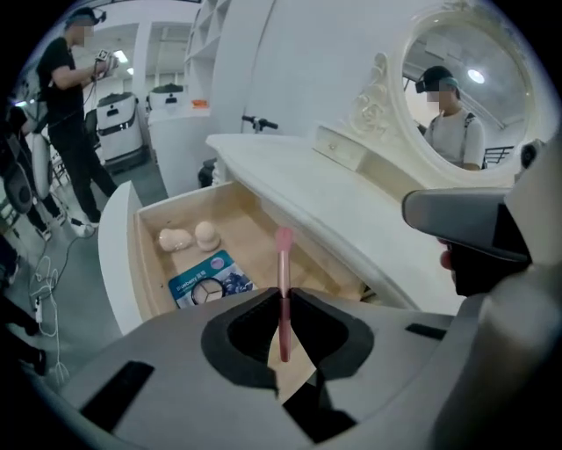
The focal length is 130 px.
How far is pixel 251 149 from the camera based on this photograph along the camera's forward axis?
271 mm

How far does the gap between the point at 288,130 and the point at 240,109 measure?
444 millimetres

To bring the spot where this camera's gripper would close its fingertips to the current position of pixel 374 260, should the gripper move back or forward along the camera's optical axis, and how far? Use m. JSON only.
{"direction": "forward", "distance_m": 0.021}

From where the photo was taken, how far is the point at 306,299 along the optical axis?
0.270 ft

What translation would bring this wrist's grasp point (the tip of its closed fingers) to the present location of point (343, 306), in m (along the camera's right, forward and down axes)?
(0.029, -0.040, -0.003)

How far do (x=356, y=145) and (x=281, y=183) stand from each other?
0.286 metres

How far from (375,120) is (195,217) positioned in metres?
0.585

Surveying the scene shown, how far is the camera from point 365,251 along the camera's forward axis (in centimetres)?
13.7

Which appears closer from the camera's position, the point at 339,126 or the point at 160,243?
the point at 160,243

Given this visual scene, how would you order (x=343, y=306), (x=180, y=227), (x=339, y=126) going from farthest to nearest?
(x=339, y=126), (x=180, y=227), (x=343, y=306)

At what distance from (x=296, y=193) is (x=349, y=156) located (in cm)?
28.3

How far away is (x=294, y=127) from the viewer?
56.5cm

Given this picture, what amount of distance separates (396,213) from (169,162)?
1103 mm

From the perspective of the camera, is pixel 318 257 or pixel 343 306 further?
pixel 318 257

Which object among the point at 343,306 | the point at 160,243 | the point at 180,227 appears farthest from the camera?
the point at 180,227

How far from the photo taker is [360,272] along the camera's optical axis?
0.443 feet

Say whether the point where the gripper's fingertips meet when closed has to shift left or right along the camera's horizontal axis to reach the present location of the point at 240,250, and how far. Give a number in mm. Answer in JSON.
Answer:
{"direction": "left", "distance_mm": 92}

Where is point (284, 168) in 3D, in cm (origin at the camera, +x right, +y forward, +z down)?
(0.4, 23.9, -10.4)

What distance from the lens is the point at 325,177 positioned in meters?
0.263

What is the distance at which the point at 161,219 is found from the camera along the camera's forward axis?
19.4 centimetres

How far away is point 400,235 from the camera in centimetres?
19.1

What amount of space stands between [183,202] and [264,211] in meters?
0.191

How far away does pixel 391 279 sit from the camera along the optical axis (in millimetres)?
119

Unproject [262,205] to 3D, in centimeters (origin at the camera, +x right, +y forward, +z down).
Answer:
(-5.3, 34.0, -4.8)

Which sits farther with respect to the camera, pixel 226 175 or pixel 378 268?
pixel 226 175

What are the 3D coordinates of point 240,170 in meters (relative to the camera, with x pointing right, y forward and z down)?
(-0.070, 0.204, -0.086)

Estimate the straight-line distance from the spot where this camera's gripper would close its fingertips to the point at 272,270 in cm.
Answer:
14.1
